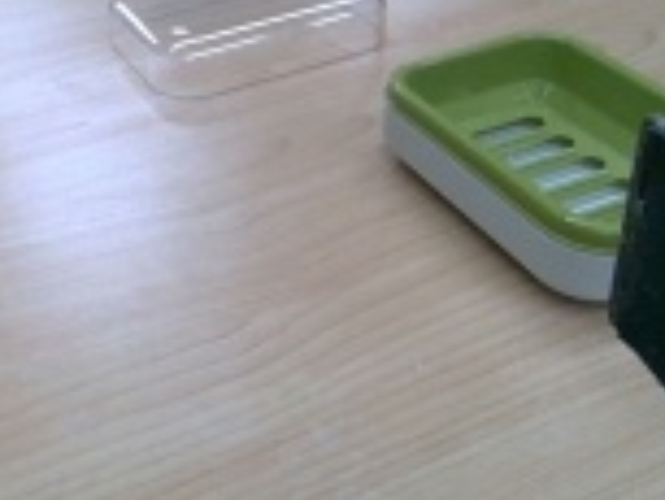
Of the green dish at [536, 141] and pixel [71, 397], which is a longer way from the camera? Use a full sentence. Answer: Between the green dish at [536, 141] and pixel [71, 397], the object deeper in the scene is the green dish at [536, 141].
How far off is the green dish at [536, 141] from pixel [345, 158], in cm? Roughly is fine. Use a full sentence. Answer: distance from pixel [345, 158] to the green dish at [536, 141] is roughly 8 centimetres
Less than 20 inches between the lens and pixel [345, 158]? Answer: Yes.
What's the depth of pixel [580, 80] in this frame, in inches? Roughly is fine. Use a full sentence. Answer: The depth of pixel [580, 80] is 16 inches.
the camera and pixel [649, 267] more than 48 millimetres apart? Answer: Yes.
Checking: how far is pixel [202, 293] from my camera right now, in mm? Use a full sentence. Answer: Relative to the camera, pixel [202, 293] sits at a depth of 343 millimetres.
